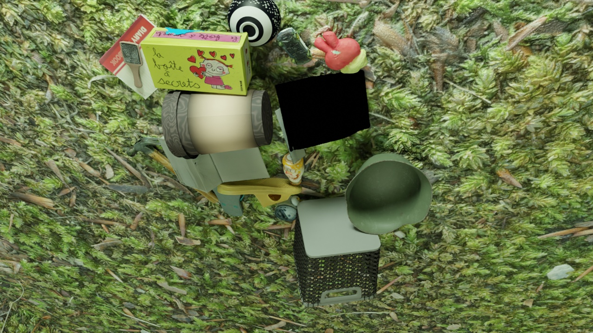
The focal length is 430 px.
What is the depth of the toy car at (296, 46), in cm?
99.1
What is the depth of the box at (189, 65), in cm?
94.1
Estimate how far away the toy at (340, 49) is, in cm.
98.0
